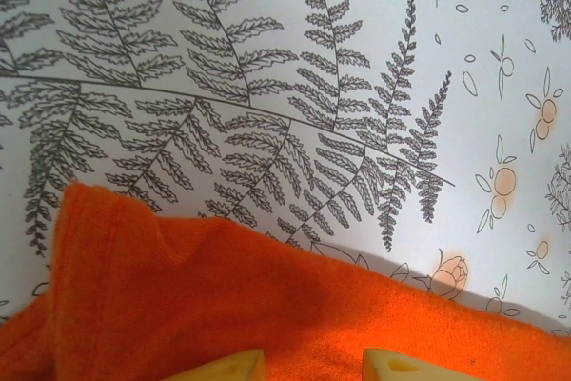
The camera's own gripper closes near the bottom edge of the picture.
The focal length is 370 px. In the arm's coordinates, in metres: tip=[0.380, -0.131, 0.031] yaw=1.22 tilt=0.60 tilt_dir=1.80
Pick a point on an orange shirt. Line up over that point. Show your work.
Orange shirt: pixel (286, 325)
Going straight down, the gripper lands at: (304, 356)
Error right in the image: about -0.004 m
Error up in the image: about 0.009 m
Image right, in the arm's axes = (cos(yaw), sin(yaw)) = (cos(1.22), sin(1.22)) = (0.344, 0.939)
Image up, in the arm's axes = (-sin(yaw), cos(yaw)) = (-0.939, 0.344)
Move = error right * image right + error up * image up = -0.004 * (0.344, 0.939) + 0.009 * (-0.939, 0.344) = (-0.010, -0.001) m
Goal = tip + move = (0.380, -0.131) + (-0.010, -0.001) = (0.370, -0.132) m
Distance to move = sqrt((-0.010)^2 + (-0.001)^2) = 0.010 m
Lined up already (within 0.02 m)? 0.010 < 0.02, so yes
